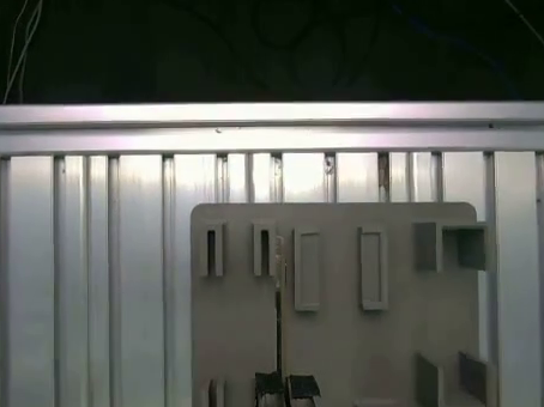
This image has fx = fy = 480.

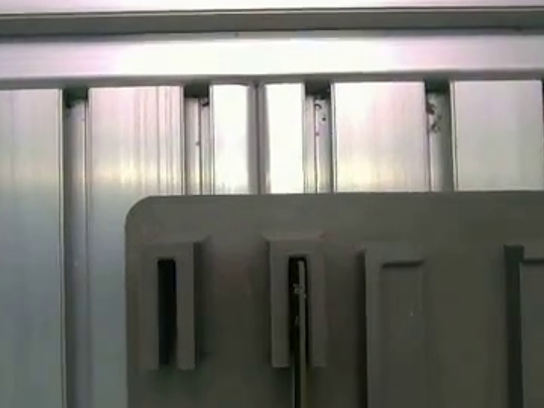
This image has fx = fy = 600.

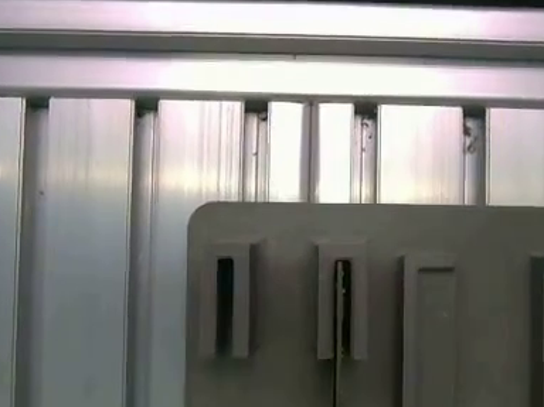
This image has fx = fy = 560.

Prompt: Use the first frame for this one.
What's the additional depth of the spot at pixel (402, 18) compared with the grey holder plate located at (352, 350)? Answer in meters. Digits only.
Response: 0.889

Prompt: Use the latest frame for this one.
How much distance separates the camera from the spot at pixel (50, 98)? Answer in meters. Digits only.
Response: 0.211

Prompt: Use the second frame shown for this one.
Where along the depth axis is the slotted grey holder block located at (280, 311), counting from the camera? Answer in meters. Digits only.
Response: 0.170

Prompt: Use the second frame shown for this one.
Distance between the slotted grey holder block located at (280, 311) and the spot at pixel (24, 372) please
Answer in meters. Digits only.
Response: 0.088

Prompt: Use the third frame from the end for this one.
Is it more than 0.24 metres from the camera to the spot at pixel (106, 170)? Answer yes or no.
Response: Yes.

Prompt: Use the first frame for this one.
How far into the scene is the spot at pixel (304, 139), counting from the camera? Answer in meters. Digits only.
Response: 0.354

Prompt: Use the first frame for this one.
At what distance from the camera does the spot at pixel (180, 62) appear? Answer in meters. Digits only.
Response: 1.190

